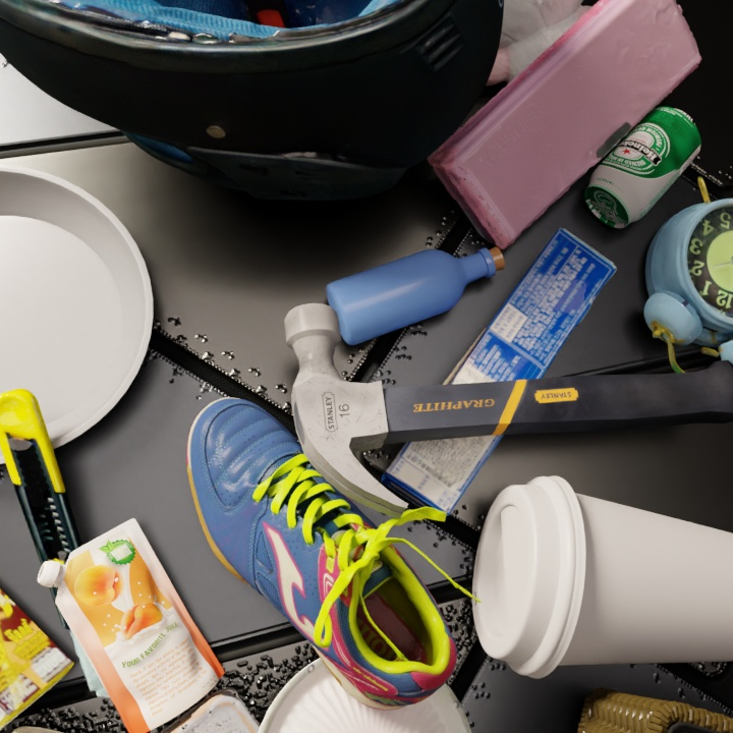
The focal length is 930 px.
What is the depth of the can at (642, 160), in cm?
74.2
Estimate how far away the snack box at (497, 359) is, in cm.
68.1
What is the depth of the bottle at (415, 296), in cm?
68.5
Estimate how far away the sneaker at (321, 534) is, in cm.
60.7
